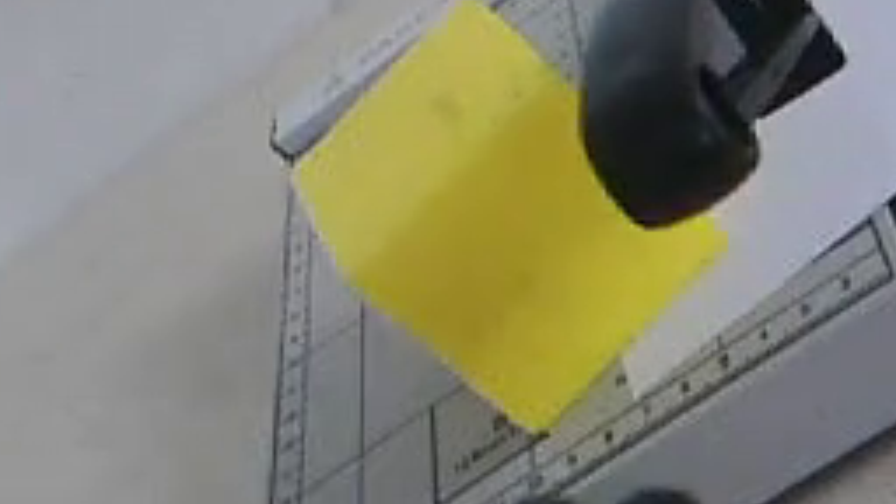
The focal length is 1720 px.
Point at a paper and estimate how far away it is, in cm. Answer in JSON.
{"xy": [456, 197], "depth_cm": 34.6}
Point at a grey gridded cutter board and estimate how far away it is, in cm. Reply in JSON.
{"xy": [400, 474], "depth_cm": 39.9}
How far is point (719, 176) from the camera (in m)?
0.210
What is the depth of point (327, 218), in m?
0.366
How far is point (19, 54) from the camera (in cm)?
69.9
